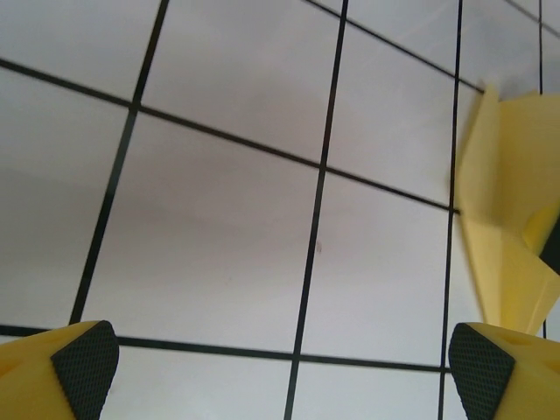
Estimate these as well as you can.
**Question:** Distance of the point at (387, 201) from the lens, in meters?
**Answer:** 0.207 m

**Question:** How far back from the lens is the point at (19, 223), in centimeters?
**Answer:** 13.2 cm

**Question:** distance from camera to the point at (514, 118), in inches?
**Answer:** 10.5 in

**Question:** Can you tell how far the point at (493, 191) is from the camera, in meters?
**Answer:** 0.249 m

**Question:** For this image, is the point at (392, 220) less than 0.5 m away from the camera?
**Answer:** Yes

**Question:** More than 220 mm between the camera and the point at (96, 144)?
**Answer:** No

